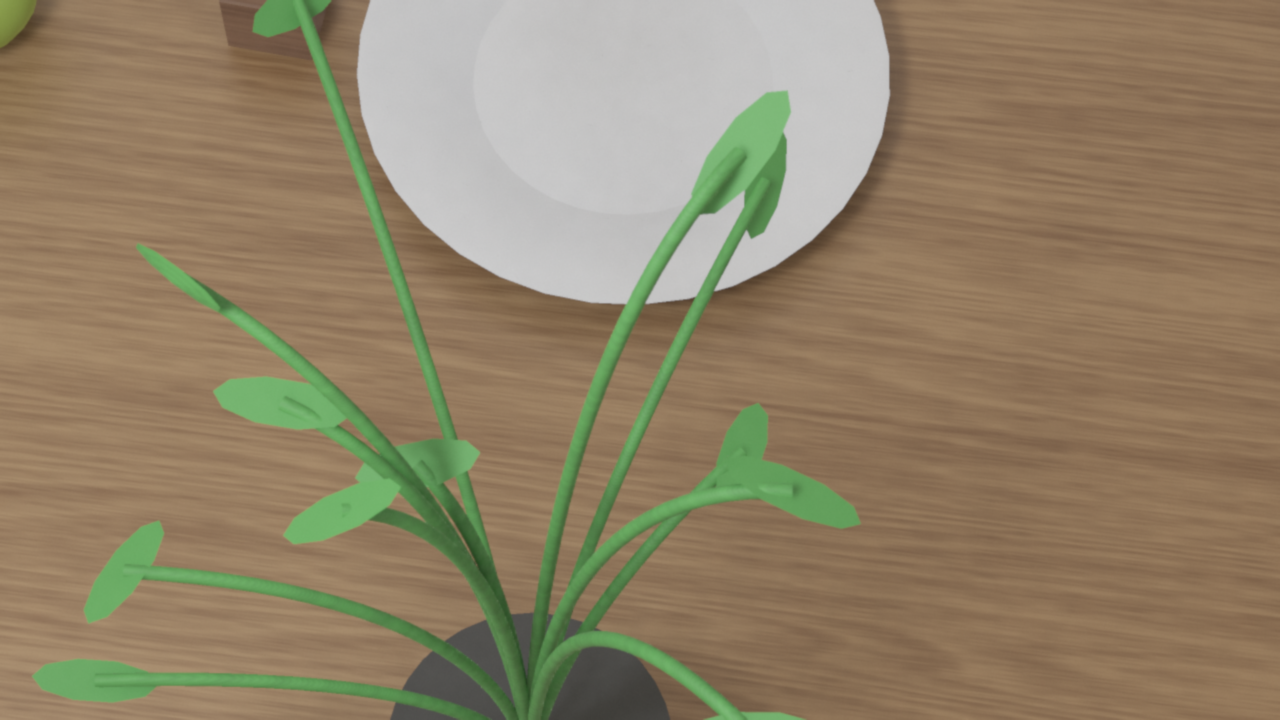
Tell me how far into the scene the spot at <299, 326> sits, measured from the camera.
A) 50.5 centimetres
B) 98.1 centimetres
B
Compute the depth of the spot at <399, 107> in camera coordinates.
A) 144.9 centimetres
B) 100.5 centimetres
B
Estimate the camera's range to the spot at <1078, 718>.
A) 92.6 centimetres
B) 182.6 centimetres
A
How far away from the viewer does the spot at <611, 674> sit?
A) 51.5 centimetres
B) 31.5 centimetres
C) 84.2 centimetres
C
